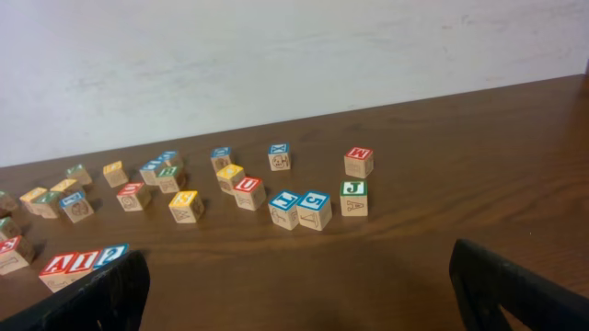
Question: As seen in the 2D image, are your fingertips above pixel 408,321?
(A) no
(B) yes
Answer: B

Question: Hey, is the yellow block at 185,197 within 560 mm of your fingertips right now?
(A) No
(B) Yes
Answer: B

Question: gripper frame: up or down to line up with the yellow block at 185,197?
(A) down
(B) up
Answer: A

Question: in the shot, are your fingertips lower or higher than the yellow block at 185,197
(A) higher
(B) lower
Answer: B

